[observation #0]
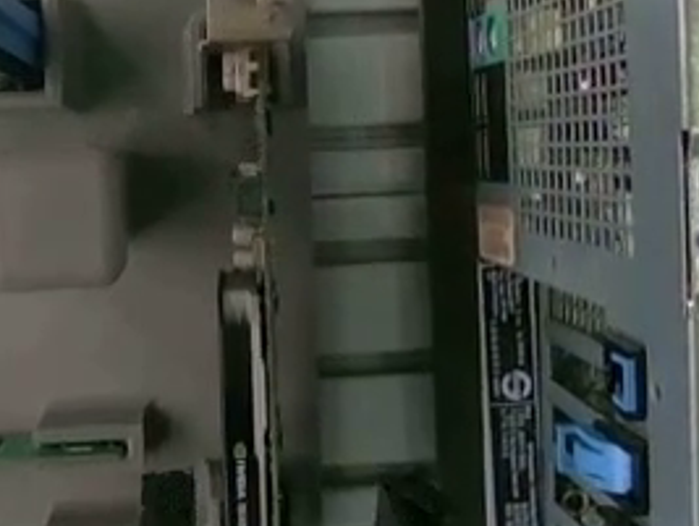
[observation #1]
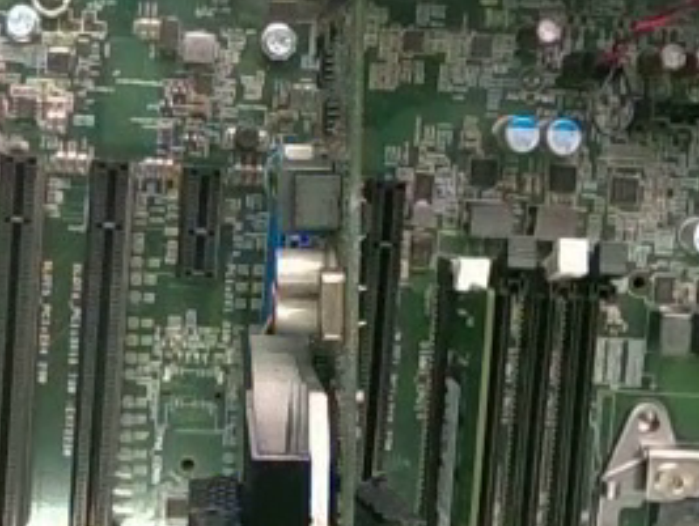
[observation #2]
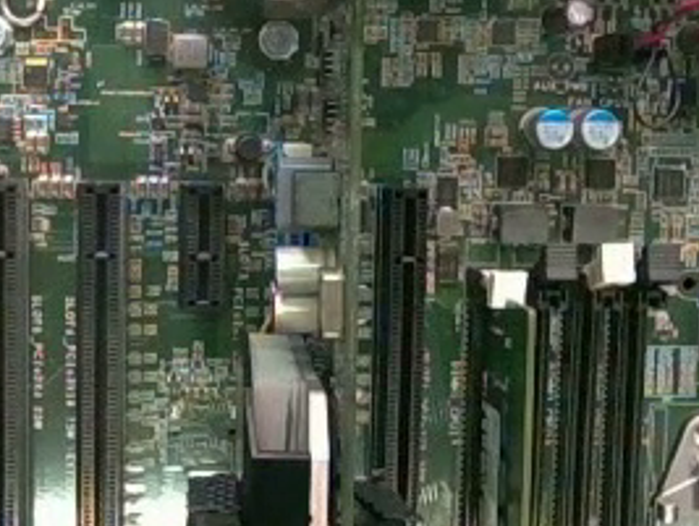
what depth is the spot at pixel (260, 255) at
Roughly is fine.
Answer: Around 21 cm.
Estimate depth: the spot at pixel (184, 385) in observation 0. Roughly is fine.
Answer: Around 35 cm.
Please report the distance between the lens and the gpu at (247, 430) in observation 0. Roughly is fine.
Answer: Around 28 cm.
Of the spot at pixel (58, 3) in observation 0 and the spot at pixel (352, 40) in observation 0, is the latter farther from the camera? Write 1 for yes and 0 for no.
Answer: 1
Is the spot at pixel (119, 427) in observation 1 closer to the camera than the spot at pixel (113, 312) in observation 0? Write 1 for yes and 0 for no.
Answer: 1
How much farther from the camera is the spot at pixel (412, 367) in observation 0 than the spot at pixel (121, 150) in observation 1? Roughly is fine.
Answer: 14 cm.
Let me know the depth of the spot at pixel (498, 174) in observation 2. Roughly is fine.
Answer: Around 22 cm.
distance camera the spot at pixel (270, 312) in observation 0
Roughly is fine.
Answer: Around 28 cm.
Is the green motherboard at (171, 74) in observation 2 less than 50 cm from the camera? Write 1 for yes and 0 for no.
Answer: 1
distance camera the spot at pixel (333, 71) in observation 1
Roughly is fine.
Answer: Around 23 cm.
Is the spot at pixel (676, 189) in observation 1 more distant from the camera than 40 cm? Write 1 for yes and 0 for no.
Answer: 0
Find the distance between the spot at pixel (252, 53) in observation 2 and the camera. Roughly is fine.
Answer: Around 21 cm.
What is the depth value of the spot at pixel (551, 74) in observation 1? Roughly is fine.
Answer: Around 24 cm.
